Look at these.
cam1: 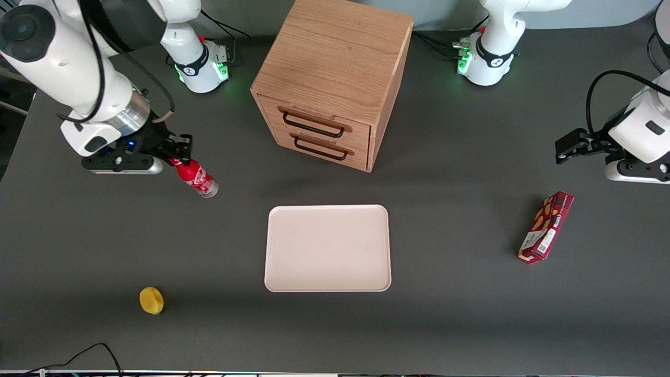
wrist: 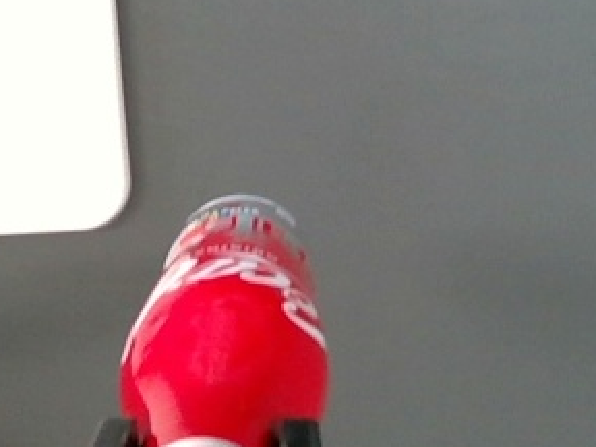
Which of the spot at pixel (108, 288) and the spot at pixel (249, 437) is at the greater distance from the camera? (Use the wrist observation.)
The spot at pixel (108, 288) is more distant.
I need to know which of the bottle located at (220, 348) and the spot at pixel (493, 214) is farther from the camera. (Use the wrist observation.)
I'd go with the spot at pixel (493, 214).
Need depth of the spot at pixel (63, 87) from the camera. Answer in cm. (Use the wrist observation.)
Roughly 51.8 cm from the viewpoint.
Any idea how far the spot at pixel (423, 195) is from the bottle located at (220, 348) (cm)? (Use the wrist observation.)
That's roughly 39.5 cm.
